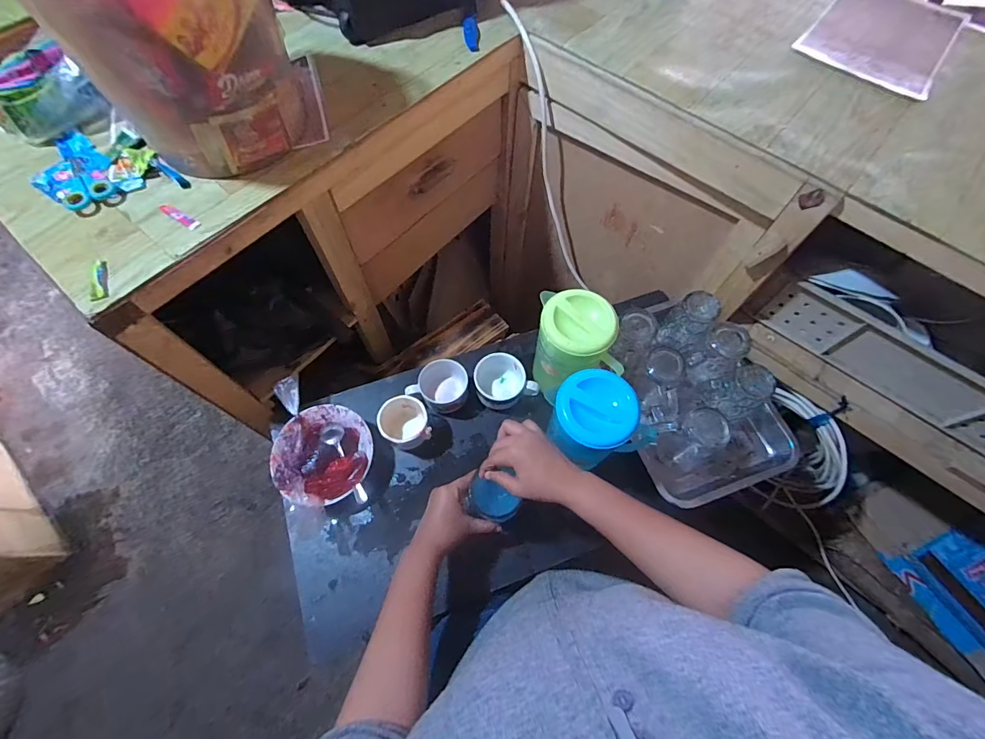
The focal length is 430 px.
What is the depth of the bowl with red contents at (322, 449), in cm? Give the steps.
Endpoints: (269, 456), (373, 456)
True size ≈ 16.7 cm
Size in the image = 373 − 269 = 104 px
Distance = focal length × true size ÷ size in the image = 430 × 16.7 ÷ 104 = 69.0 cm
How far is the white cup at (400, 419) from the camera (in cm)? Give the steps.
Endpoints: (404, 394), (404, 449)
True size ≈ 9.2 cm
Size in the image = 449 − 394 = 55 px
Distance = focal length × true size ÷ size in the image = 430 × 9.2 ÷ 55 = 71.9 cm
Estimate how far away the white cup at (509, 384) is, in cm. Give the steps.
Endpoints: (476, 392), (525, 369)
True size ≈ 9.5 cm
Size in the image = √((525 − 476)² + (392 − 369)²) = 54 px
Distance = focal length × true size ÷ size in the image = 430 × 9.5 ÷ 54 = 75.6 cm
